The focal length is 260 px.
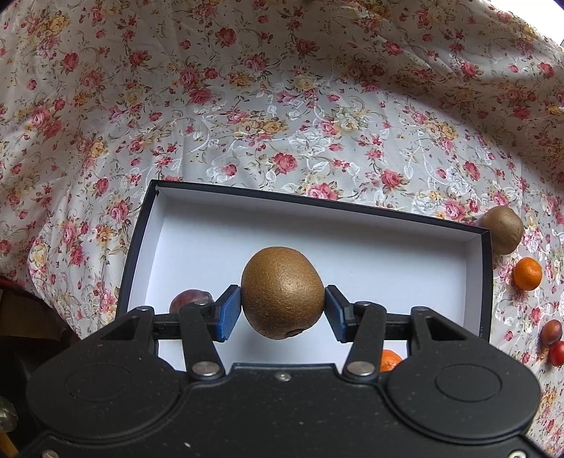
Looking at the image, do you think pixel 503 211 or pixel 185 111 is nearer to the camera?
pixel 503 211

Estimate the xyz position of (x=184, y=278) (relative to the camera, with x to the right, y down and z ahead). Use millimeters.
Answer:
(-91, 44, 223)

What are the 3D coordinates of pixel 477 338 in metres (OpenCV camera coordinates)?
(0.062, 0.035, 0.062)

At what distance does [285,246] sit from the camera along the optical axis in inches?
9.05

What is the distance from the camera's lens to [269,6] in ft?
0.785

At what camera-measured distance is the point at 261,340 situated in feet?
0.678

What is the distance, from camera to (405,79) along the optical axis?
28.8 centimetres

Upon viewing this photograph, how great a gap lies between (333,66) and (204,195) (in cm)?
24.3

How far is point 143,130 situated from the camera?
288 mm

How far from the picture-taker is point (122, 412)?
0.126 ft

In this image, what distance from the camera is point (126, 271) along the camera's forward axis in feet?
0.624

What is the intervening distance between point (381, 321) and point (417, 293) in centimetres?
15.7

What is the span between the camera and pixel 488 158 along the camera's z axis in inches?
10.26

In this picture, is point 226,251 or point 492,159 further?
point 492,159

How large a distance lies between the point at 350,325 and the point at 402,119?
277 mm

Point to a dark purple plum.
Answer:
(190,299)

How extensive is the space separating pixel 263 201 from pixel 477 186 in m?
0.249

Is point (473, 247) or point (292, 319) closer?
point (292, 319)
